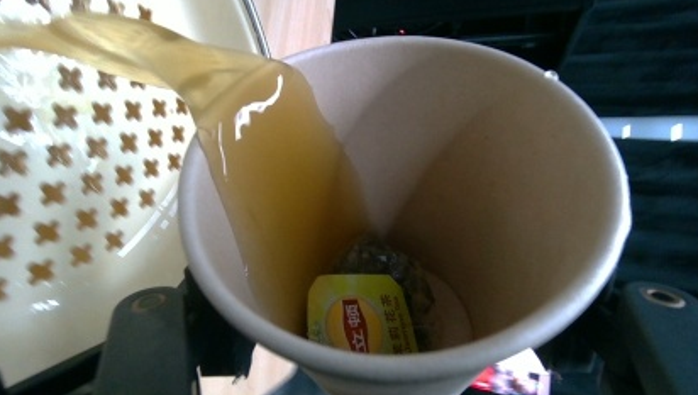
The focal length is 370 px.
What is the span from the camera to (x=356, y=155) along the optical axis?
0.408 feet

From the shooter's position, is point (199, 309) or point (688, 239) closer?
point (199, 309)

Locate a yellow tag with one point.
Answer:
(361, 311)

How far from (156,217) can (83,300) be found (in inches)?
2.66

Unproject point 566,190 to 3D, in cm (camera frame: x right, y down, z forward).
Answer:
(4.6, -0.1, 7.7)

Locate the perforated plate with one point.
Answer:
(66, 165)

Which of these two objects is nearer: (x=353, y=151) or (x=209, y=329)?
(x=209, y=329)

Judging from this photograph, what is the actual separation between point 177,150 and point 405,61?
0.227 metres

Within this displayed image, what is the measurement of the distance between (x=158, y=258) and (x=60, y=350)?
7.6 cm

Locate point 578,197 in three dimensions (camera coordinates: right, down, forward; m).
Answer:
(0.046, 0.000, 0.073)

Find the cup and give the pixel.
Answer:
(502,189)

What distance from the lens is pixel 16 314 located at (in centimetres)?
18.8

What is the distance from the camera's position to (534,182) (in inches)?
3.40

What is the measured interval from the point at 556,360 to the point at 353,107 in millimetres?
78

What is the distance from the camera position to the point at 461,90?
0.094m

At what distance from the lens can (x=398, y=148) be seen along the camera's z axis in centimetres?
12.1

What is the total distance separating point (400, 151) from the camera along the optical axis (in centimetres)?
12.2

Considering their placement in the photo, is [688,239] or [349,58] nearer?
[349,58]

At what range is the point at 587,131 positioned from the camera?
71 millimetres

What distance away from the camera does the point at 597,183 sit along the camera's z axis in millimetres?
66
